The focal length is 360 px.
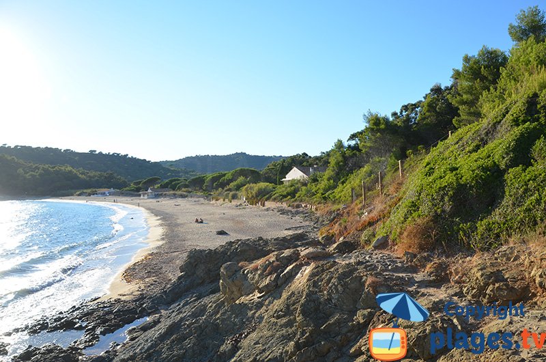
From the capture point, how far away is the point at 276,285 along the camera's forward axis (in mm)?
7031

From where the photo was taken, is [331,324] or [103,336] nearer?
[331,324]

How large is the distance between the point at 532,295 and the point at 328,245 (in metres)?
6.92

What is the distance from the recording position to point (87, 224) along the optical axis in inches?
1578

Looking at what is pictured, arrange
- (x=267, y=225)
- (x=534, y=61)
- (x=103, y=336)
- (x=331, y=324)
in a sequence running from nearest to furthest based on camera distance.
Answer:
1. (x=331, y=324)
2. (x=103, y=336)
3. (x=534, y=61)
4. (x=267, y=225)

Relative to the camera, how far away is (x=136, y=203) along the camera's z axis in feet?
245

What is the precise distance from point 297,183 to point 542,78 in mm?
33141

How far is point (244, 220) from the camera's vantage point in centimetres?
3120

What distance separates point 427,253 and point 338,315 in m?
2.84

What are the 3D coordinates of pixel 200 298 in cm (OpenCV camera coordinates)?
(-185, 300, 920)

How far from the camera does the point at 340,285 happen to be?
19.1ft

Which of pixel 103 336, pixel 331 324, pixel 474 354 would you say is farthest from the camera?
pixel 103 336

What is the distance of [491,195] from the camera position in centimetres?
772

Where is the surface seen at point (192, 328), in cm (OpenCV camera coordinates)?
(-165, 304, 743)

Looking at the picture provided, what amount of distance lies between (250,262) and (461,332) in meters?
5.45

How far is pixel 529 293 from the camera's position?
474 centimetres

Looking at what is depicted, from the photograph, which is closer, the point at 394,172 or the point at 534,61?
the point at 534,61

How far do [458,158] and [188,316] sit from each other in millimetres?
8096

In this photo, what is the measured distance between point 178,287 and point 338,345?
6.58m

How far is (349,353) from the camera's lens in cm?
490

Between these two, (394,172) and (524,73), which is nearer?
(524,73)

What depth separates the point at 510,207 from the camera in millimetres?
7027

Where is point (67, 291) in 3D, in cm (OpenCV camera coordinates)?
(-805, 431, 1414)
